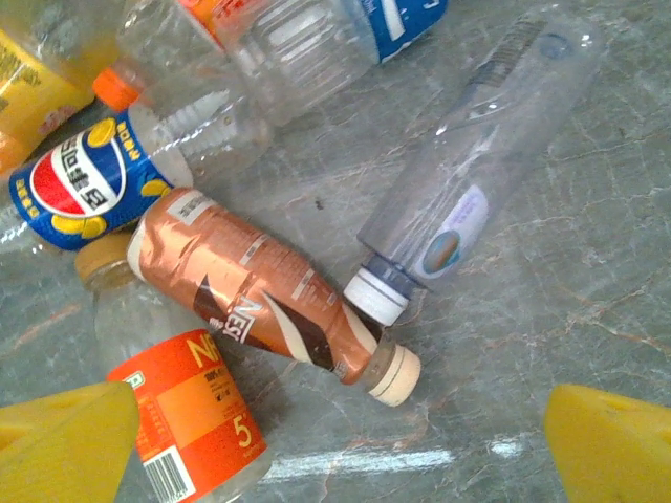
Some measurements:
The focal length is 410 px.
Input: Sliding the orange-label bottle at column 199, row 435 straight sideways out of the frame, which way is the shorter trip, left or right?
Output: left
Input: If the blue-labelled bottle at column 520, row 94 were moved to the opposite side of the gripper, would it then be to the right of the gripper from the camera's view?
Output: no
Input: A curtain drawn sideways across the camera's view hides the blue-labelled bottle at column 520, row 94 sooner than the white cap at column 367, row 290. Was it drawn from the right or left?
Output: right
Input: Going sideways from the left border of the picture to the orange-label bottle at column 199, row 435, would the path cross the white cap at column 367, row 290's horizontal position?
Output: no
